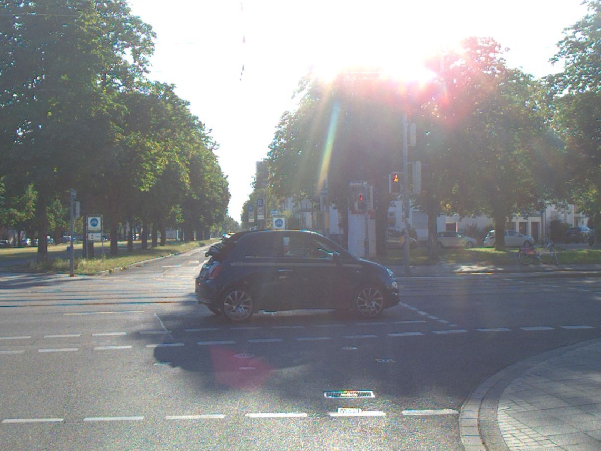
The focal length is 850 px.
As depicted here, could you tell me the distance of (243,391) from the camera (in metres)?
8.43

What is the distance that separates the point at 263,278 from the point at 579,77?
27012 mm

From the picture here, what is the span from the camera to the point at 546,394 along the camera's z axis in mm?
7943

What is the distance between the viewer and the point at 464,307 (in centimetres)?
1579

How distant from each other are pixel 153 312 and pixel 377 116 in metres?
21.0

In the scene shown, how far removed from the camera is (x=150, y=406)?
7727 millimetres

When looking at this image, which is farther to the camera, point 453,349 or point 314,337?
point 314,337

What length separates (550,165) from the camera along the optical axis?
35135mm

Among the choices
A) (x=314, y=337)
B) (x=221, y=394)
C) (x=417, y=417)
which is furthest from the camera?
(x=314, y=337)

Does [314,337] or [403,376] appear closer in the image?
[403,376]

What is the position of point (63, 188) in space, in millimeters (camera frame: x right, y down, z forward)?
(-11348, -1691, 40602)

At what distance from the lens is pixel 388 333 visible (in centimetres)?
1251

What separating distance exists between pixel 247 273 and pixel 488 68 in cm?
2359

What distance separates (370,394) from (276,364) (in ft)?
6.80

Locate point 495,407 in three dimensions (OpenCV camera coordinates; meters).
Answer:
(1.74, 1.56, 7.63)

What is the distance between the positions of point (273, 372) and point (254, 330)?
11.5ft

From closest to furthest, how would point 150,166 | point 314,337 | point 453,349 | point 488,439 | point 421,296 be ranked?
point 488,439 < point 453,349 < point 314,337 < point 421,296 < point 150,166

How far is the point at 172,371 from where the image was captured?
9.50 meters

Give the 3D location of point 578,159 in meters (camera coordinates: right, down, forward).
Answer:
(12.45, -2.81, 38.48)

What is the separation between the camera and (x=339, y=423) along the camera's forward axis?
7.05 meters

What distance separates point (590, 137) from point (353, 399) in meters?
31.7

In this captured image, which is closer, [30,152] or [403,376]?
[403,376]

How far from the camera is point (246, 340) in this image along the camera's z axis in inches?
474
